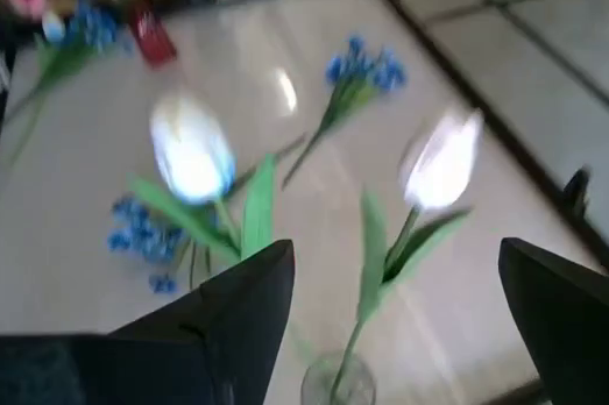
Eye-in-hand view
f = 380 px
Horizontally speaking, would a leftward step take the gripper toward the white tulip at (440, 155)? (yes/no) No
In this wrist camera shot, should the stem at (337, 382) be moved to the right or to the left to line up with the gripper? Right
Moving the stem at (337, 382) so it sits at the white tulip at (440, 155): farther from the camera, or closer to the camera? Closer
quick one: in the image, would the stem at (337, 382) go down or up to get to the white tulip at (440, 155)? Up
